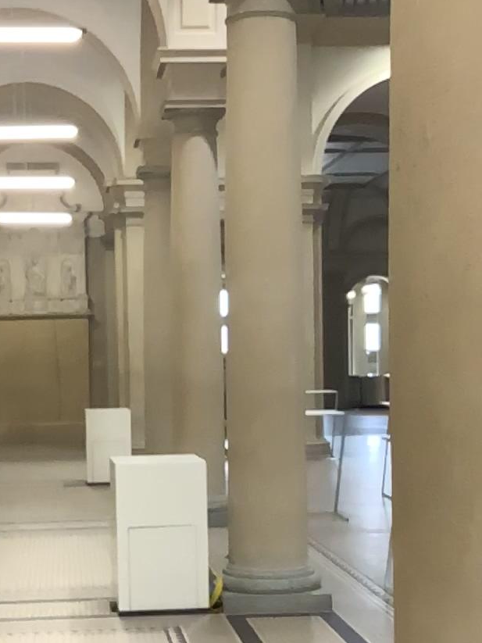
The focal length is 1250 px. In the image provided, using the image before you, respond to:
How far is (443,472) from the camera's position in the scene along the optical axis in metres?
4.12

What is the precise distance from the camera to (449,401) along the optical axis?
4109mm

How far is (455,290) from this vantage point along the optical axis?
4123 millimetres

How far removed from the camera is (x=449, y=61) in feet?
13.5
